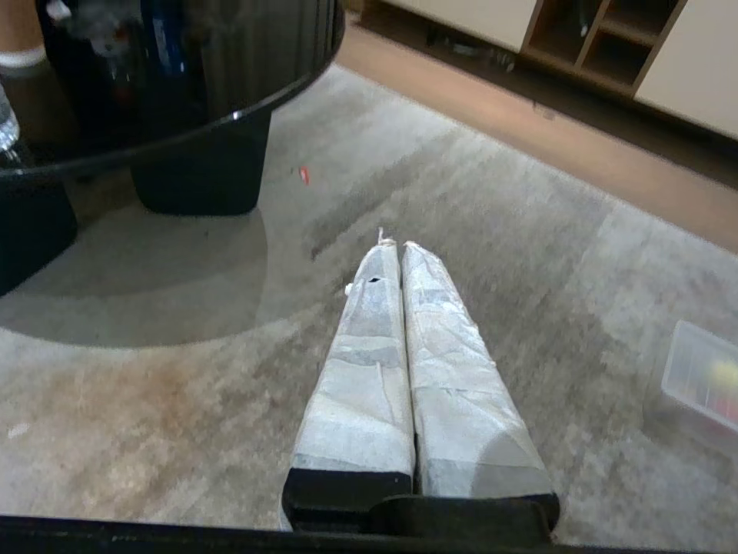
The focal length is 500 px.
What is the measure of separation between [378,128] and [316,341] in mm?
721

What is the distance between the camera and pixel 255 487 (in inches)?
26.91

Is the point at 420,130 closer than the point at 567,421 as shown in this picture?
No

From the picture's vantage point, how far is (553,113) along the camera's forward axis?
5.065ft

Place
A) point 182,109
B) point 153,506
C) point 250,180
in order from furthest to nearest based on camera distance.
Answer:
1. point 250,180
2. point 153,506
3. point 182,109

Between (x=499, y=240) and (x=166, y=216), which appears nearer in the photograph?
(x=166, y=216)

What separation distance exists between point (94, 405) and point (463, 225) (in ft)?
2.637

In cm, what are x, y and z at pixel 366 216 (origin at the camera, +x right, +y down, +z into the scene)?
(-0.8, -13.2, 109.9)

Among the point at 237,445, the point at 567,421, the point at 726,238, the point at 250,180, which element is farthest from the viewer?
the point at 726,238

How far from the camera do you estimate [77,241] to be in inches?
37.01

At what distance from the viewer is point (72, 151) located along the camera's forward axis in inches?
18.63

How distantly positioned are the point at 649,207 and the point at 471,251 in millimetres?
548

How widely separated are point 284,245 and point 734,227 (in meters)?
1.117

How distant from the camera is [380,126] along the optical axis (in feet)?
4.467

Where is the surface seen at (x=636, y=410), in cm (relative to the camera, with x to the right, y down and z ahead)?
(45.3, 22.7, 85.6)

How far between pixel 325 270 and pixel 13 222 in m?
0.531

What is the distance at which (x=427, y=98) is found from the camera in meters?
1.522

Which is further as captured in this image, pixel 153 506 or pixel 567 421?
pixel 567 421

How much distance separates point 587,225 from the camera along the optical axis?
118.8 cm

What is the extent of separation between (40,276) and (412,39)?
1447 millimetres

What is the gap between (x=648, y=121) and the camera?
5.156ft

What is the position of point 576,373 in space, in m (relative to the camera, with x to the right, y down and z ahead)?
(0.365, 0.171, 0.890)

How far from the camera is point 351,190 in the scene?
3.789 ft
